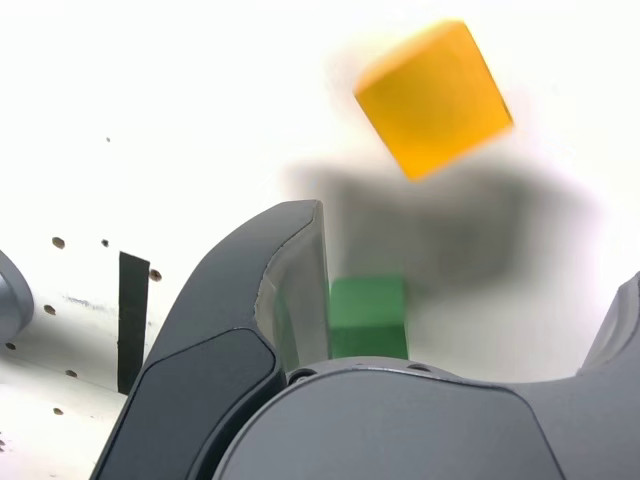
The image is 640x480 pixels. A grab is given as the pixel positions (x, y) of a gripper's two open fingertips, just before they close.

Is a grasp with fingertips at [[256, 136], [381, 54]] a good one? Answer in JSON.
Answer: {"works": false, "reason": "finger_hits_object"}

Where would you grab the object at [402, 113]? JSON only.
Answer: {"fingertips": [[358, 134], [504, 43]]}

